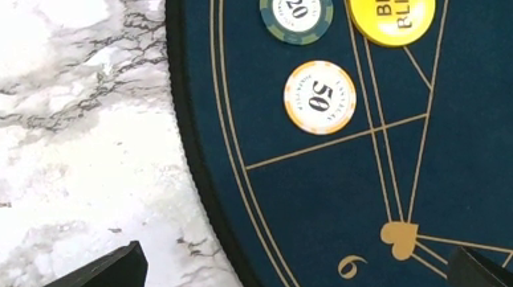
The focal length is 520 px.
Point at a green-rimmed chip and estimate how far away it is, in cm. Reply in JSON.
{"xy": [297, 9], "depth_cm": 28.0}
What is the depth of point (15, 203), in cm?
25.8
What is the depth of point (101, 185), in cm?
26.7
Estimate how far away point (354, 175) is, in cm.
29.2
